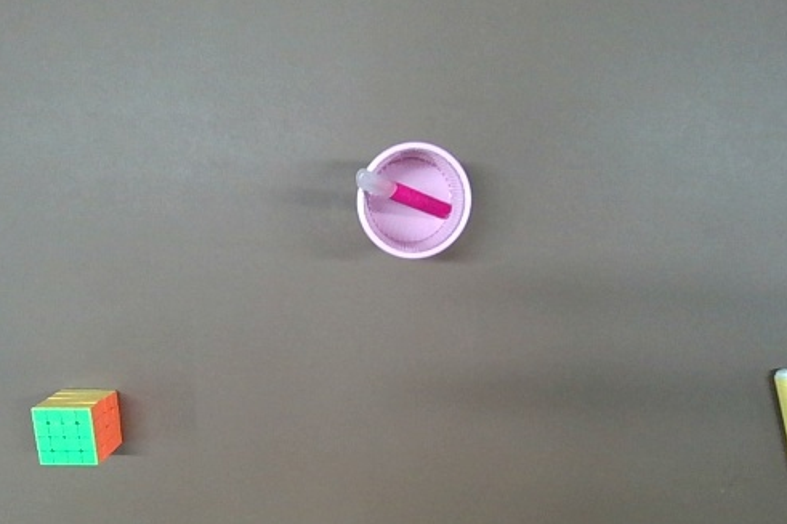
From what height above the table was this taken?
59.9 centimetres.

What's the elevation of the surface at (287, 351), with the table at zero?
0.0 centimetres.

